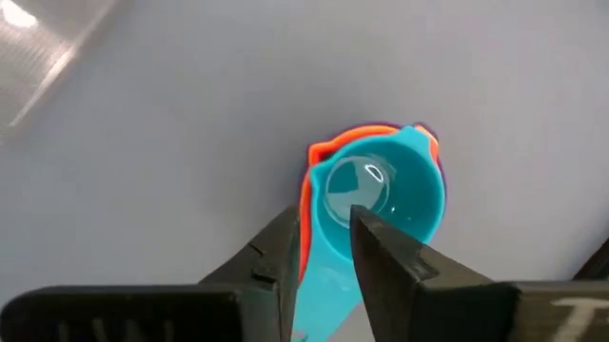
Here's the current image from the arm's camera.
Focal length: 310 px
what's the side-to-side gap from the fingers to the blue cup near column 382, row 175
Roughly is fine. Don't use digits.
Four centimetres to the right
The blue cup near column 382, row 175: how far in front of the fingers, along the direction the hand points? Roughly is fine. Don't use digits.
Nine centimetres
